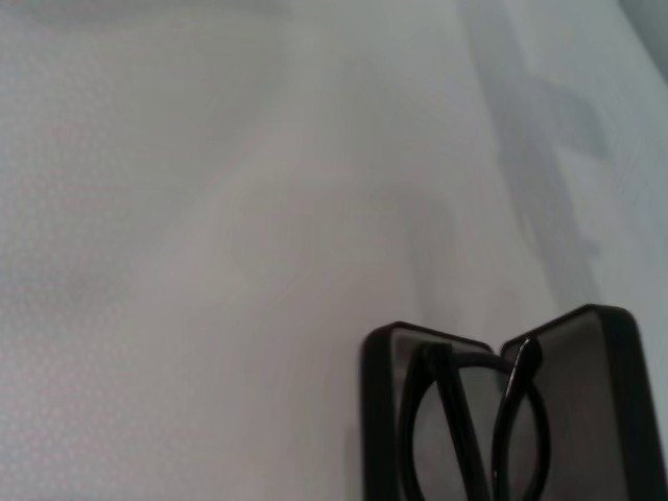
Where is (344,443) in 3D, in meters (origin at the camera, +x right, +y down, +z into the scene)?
(0.001, 0.067, 0.222)

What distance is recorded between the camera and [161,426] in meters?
0.18

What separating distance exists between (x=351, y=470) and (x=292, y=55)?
0.16 metres

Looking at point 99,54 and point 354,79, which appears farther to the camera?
point 354,79

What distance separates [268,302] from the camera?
217 millimetres

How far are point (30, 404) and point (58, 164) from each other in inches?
2.68

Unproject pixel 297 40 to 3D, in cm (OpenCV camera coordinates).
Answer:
(-1.8, -8.9, 26.5)

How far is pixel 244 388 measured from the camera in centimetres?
20.3

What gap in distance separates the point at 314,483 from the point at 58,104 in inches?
5.64

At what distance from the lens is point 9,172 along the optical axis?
6.87 inches

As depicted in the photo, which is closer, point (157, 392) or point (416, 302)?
point (157, 392)

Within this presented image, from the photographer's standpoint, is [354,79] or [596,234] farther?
[596,234]

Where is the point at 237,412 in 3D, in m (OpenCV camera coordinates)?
(-0.033, 0.051, 0.200)

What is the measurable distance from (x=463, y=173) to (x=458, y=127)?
0.088ft

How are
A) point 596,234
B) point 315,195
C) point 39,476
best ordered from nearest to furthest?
point 39,476 < point 315,195 < point 596,234

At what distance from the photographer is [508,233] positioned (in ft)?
1.07

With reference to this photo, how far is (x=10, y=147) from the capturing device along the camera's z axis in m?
0.18

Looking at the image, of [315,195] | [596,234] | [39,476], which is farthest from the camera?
[596,234]

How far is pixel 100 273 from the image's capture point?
18.4cm

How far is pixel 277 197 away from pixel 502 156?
165 millimetres

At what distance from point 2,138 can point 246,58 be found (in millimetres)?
99

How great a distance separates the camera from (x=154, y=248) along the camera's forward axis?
0.20 m

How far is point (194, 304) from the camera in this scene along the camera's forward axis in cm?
19.9
